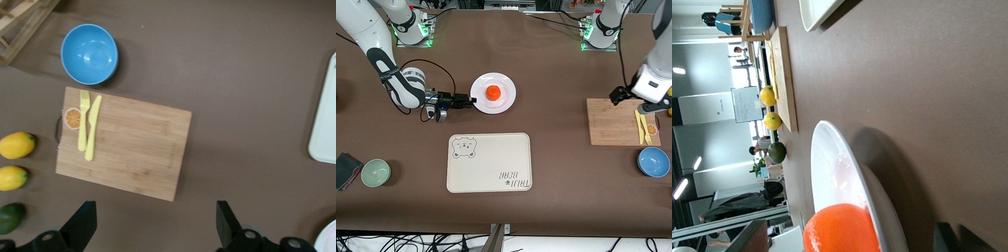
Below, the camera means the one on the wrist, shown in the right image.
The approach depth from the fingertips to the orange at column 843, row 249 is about thirty-eight millimetres.
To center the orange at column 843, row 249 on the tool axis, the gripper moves ten millimetres left and thirty-five millimetres down.
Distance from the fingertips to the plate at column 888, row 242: twenty-three millimetres.
